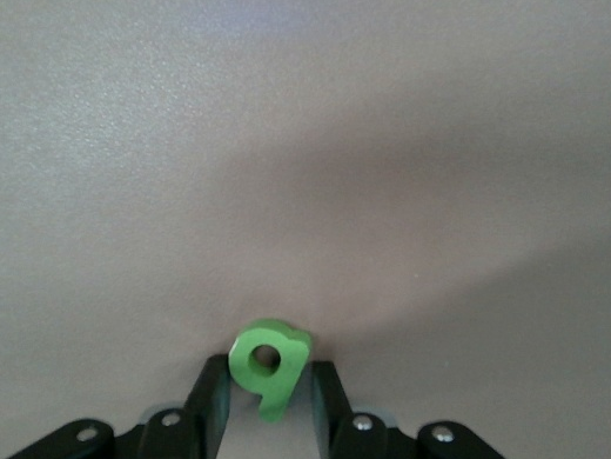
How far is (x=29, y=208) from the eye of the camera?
149 mm

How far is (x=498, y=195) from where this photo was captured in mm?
140

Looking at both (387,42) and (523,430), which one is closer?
(387,42)

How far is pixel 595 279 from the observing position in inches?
5.69

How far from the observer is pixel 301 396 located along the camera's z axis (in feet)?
0.521

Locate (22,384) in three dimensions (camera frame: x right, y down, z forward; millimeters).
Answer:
(-102, 56, 163)

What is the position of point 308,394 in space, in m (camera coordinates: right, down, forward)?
(0.001, 0.057, 0.159)

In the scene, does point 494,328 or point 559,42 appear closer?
point 559,42

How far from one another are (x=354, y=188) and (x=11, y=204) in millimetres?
113

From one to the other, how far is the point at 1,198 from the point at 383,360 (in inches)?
5.43

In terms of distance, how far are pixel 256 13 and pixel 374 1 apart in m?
0.034

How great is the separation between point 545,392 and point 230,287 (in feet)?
0.367

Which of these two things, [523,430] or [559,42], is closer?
[559,42]

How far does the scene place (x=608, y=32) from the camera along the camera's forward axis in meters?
0.129

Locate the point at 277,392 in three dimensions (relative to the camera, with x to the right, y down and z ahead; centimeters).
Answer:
(-0.9, 5.4, 15.1)

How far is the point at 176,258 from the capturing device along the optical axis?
5.90 inches

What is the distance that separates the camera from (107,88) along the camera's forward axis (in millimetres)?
139

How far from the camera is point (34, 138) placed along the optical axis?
14.3cm

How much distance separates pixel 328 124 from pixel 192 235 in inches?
2.22

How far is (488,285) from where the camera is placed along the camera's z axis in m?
0.147

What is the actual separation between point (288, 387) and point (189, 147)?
0.274 ft
